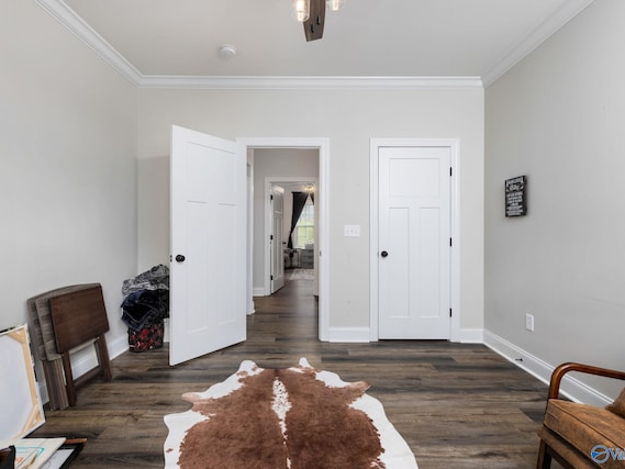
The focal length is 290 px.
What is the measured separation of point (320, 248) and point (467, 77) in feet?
7.50

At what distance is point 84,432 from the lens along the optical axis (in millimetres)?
1661

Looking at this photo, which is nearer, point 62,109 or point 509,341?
point 62,109

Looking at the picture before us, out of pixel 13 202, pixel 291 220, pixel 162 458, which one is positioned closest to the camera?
pixel 162 458

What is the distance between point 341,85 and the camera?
3.03 meters

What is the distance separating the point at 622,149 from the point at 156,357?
3706mm

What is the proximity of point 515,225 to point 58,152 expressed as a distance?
145 inches

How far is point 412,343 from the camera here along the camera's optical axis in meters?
3.05

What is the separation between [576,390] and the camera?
203 centimetres

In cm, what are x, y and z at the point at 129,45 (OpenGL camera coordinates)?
(-155, 160, -246)

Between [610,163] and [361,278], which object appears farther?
[361,278]

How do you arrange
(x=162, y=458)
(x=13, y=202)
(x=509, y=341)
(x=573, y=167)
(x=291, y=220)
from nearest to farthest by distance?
(x=162, y=458) < (x=13, y=202) < (x=573, y=167) < (x=509, y=341) < (x=291, y=220)

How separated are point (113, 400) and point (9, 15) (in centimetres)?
248

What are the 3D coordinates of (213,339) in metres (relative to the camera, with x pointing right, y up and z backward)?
(-0.93, -0.99, -2.75)

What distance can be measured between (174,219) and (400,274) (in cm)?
225

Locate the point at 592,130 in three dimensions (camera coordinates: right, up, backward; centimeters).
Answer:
(180, 67, -193)

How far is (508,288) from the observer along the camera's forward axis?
8.98 ft

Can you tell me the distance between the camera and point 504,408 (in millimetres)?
1946

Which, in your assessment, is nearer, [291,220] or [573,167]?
[573,167]

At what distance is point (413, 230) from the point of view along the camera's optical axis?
3094mm

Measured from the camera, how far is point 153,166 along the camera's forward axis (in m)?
3.01

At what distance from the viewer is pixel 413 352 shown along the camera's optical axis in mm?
2830

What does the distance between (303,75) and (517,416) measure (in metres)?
3.23
